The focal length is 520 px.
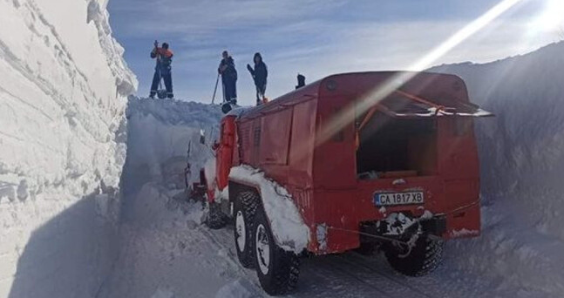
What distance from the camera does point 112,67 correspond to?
964cm

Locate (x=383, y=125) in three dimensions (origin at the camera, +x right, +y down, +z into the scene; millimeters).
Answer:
(1172, -268, 5992)

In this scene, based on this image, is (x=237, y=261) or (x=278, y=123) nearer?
(x=278, y=123)

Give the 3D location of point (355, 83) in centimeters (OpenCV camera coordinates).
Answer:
(72, -64, 505)

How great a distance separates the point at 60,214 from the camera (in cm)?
482

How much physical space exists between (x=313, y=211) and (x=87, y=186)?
3.40 m

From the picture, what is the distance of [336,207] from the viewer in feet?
16.3

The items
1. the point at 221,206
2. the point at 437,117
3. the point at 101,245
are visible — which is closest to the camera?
the point at 437,117

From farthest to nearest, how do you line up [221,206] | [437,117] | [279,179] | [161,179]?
[161,179] > [221,206] > [279,179] > [437,117]

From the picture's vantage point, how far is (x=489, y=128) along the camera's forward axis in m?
7.18

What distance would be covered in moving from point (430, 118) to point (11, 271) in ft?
13.4

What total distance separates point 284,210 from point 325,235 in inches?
24.6

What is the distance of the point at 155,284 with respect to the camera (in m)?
6.55

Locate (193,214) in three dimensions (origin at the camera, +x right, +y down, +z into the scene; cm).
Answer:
(-187, 138, 1082)

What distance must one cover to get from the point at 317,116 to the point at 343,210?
95 centimetres

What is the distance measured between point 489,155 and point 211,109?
13547 mm

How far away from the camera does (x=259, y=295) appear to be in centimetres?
559

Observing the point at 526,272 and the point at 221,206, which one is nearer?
the point at 526,272

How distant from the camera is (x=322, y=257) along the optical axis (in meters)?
7.21

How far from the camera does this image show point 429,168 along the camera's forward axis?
5.60 m

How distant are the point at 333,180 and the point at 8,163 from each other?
2835 millimetres

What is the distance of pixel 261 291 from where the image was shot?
5.89 metres

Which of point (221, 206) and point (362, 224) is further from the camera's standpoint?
point (221, 206)
